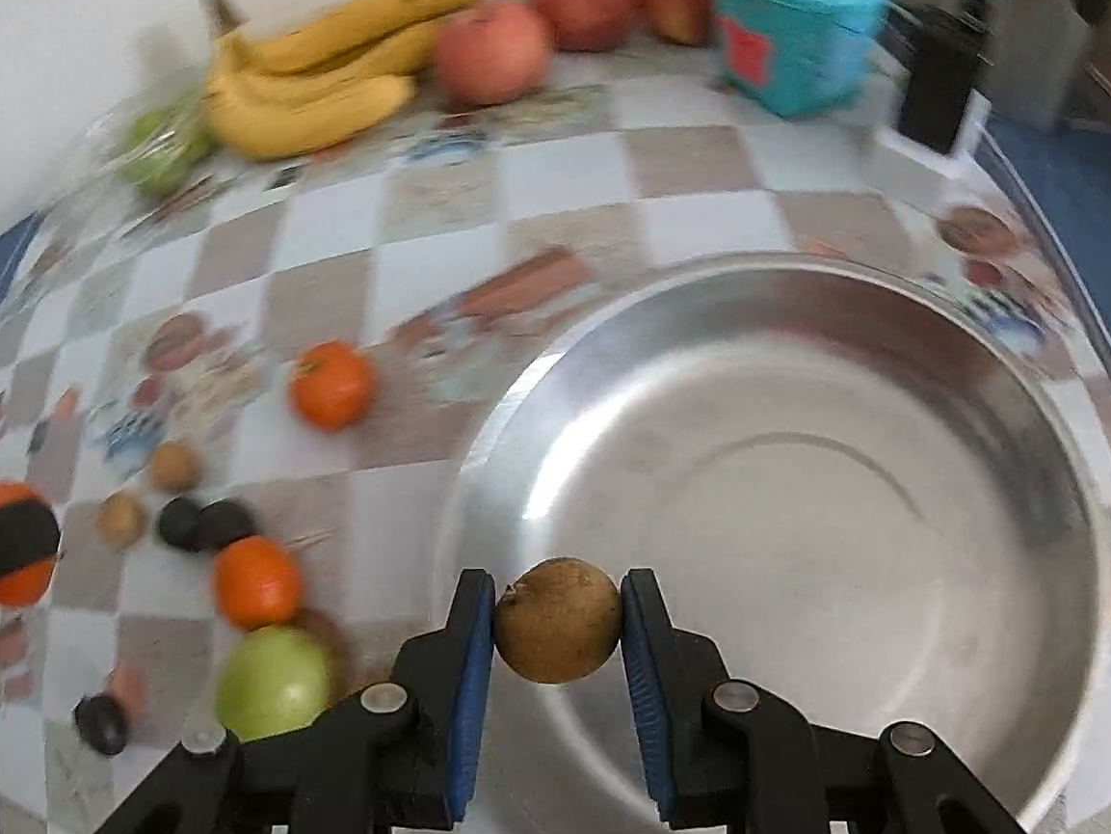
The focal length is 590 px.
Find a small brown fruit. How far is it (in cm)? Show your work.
Position in the image: (561, 614)
Edges: (557, 558), (557, 683)
Apparent size = 683 - 558 = 125 px
Physical size: about 2.5 cm
Depth = focal length * physical size / apparent size = 590 * 2.5 / 125 = 11.8 cm
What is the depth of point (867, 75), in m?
0.30
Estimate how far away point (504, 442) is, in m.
0.20
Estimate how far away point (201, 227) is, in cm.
33.0
